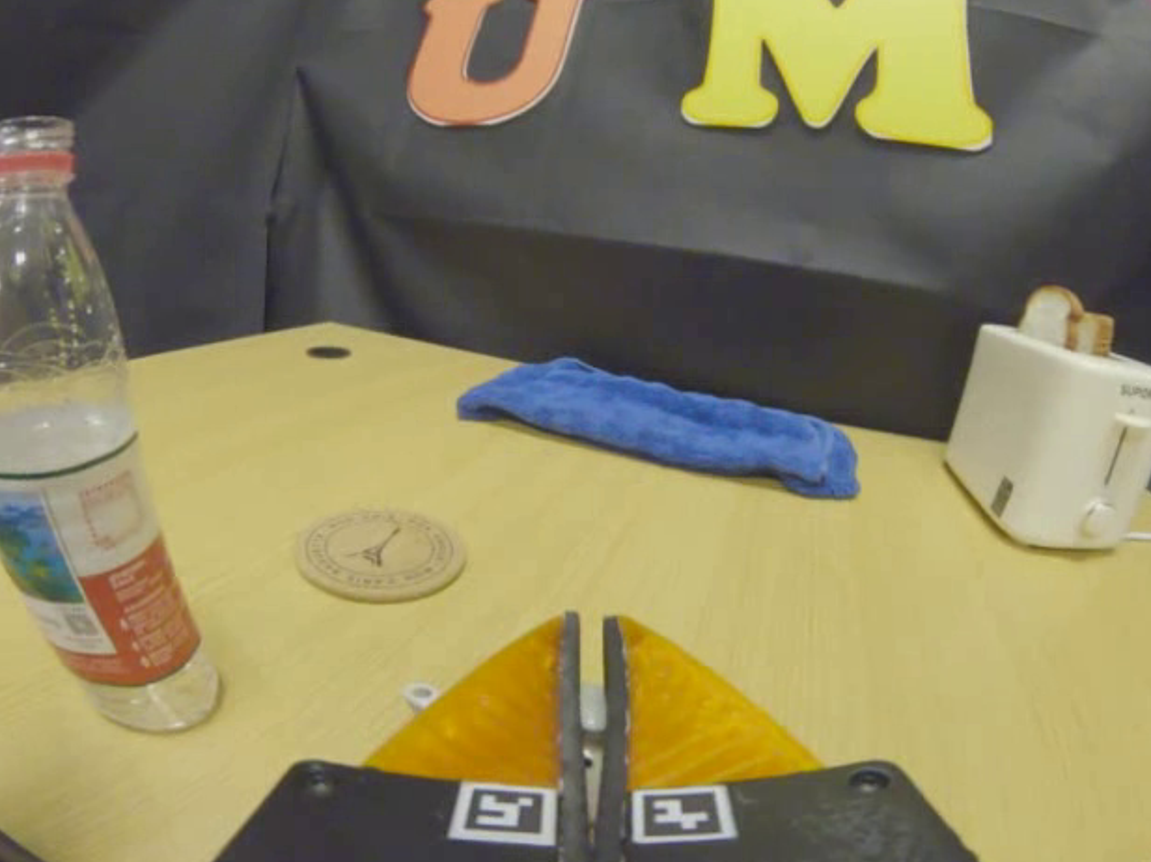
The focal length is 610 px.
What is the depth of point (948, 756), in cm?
16.6
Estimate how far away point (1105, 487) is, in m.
0.298
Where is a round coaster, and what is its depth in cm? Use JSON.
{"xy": [374, 555], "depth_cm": 27.8}
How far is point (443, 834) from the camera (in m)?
0.060
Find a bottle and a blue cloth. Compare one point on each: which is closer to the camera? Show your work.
Bottle: pixel (58, 321), depth ≈ 10.9 cm
Blue cloth: pixel (689, 430), depth ≈ 49.8 cm
Comparison: 10.9 < 49.8
Closer: bottle
